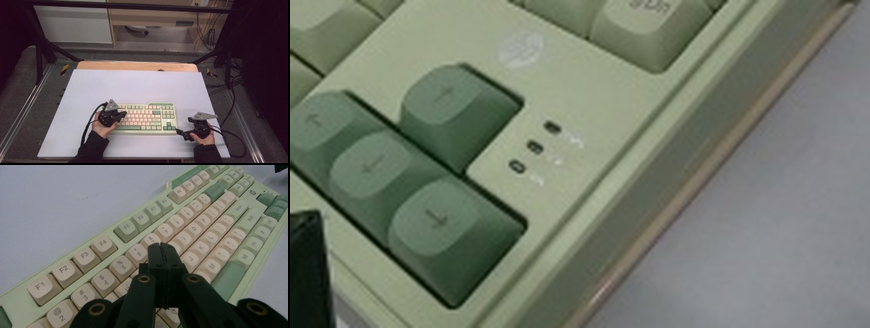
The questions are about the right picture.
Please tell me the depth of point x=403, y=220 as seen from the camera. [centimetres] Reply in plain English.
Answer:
Around 11.5 cm.
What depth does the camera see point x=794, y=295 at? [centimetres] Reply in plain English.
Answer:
Looks like 12.3 cm.
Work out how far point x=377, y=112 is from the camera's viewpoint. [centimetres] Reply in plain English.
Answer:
Point x=377, y=112 sits about 14.0 cm away.
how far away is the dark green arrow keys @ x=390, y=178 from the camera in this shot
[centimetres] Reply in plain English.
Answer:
That's 12.1 cm.
